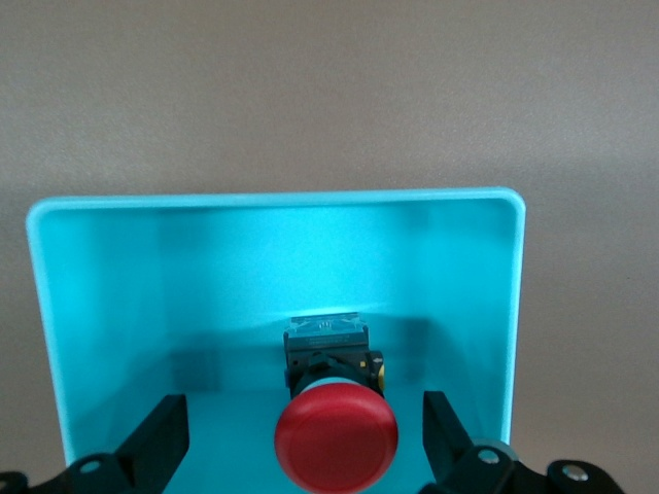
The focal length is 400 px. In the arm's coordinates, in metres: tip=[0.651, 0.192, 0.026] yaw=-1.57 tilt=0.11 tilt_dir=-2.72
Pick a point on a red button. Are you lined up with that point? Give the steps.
Red button: at (337, 437)
Where the gripper would land: (307, 402)
Error right in the image ≈ 0.010 m
Error up in the image ≈ 0.014 m, ignoring height (the point only appears below the landing spot because of the viewpoint)
Image right, in the arm's axes = (cos(yaw), sin(yaw)) = (cos(-1.57), sin(-1.57)) = (0.001, -1.000)
Image up, in the arm's axes = (-sin(yaw), cos(yaw)) = (1.000, 0.001)
Move = error right × image right + error up × image up = 0.010 × (0.001, -1.000) + 0.014 × (1.000, 0.001) = (0.014, -0.010) m
Goal = tip + move = (0.651, 0.192) + (0.014, -0.010) = (0.665, 0.182) m
Length of the move = √(0.014² + (-0.010)²) = 0.017 m
Lined up (within 0.02 m)? 0.017 < 0.02, so yes
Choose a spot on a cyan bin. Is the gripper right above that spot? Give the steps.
Cyan bin: at (145, 279)
Where the gripper would land: (307, 402)
Error right in the image ≈ -0.070 m
Error up in the image ≈ 0.048 m
Image right, in the arm's axes = (cos(yaw), sin(yaw)) = (cos(-1.57), sin(-1.57)) = (0.001, -1.000)
Image up, in the arm's axes = (-sin(yaw), cos(yaw)) = (1.000, 0.001)
Move = error right × image right + error up × image up = -0.070 × (0.001, -1.000) + 0.048 × (1.000, 0.001) = (0.048, 0.070) m
Goal = tip + move = (0.651, 0.192) + (0.048, 0.070) = (0.699, 0.262) m
Length of the move = √(0.048² + 0.070²) = 0.085 m
Lined up (within 0.02 m)? 0.085 ≥ 0.02, so no
